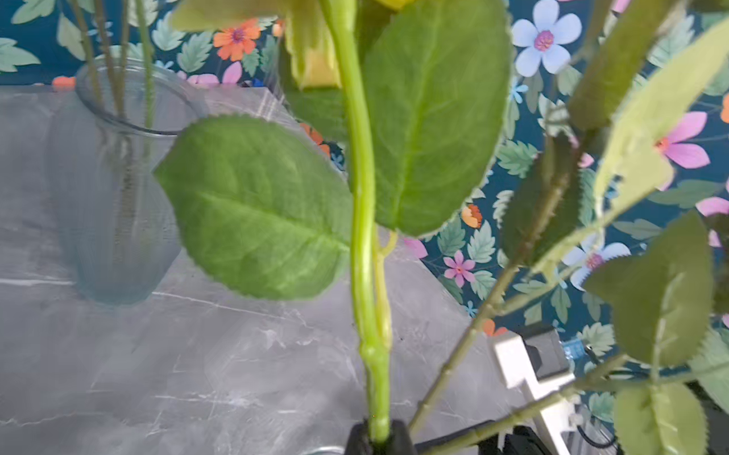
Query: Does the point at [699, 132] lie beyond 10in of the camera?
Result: yes
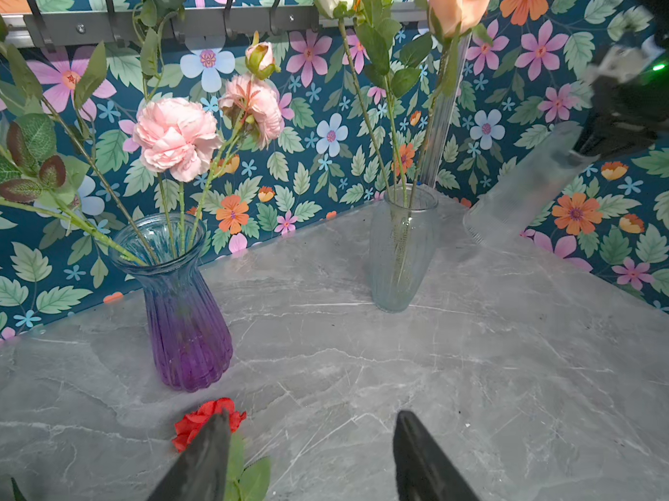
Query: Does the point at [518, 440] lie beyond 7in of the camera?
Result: yes
